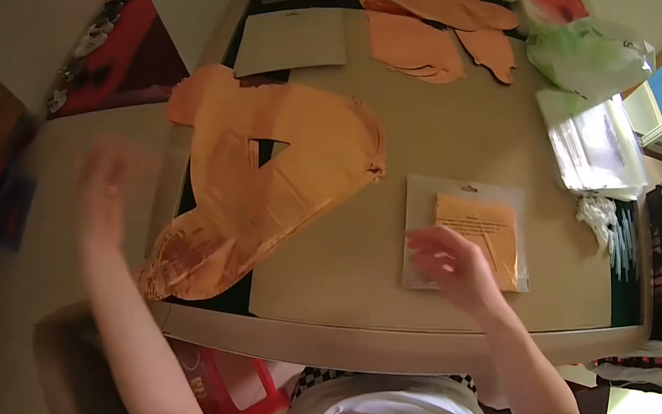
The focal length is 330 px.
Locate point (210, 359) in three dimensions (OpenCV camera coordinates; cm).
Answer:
(-29.2, 35.1, 68.8)

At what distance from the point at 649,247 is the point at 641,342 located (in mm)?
198

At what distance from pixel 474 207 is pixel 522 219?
0.086 meters

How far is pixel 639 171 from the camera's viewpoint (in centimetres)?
45.1

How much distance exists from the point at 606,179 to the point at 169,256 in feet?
2.475

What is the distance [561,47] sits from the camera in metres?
0.480

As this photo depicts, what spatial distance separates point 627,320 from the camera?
1.310 feet

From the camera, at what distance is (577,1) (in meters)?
0.557

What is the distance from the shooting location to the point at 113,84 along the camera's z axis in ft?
4.860

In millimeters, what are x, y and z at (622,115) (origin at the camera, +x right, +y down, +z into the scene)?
(642, -223, 510)

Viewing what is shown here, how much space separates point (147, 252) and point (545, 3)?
40.02 inches

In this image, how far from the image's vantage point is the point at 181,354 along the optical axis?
59.1 cm

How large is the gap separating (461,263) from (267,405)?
838 mm

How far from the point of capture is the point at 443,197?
46.6 centimetres

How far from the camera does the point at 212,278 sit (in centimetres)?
43.9

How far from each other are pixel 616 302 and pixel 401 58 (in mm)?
599

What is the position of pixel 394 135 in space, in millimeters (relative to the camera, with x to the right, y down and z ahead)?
(95, -109, 493)

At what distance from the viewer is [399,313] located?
0.434m
